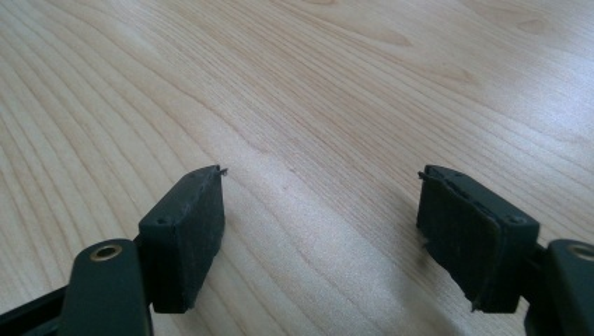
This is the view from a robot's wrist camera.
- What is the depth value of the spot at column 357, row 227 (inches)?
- The spot at column 357, row 227 sits about 4.2 inches away.
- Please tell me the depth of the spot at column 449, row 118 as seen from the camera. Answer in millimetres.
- Approximately 129 millimetres.
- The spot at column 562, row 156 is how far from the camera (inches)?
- I'd say 4.7 inches.
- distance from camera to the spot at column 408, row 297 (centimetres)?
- The camera is 9.4 centimetres from the spot at column 408, row 297.
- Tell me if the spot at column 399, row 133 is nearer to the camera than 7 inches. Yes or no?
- Yes.
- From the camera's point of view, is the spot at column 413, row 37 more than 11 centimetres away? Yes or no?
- Yes.
